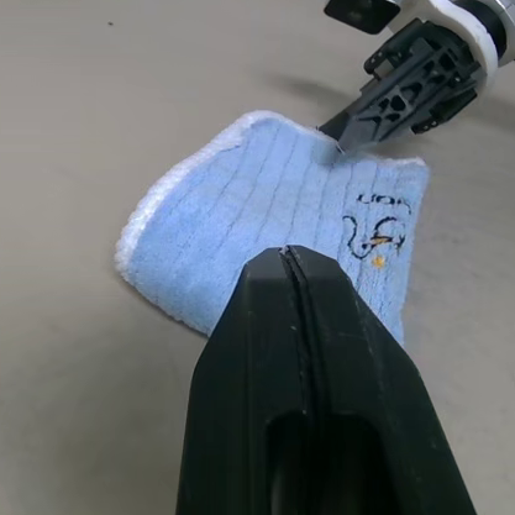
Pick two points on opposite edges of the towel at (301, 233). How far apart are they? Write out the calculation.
Real size ≈ 13.5 cm
Edges: (137, 208), (411, 250)
Apparent size = √((411 - 137)² + (250 - 208)²) = 277 px
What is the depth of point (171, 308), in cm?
20.6
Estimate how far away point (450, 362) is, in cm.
21.6
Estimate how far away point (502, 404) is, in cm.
20.3
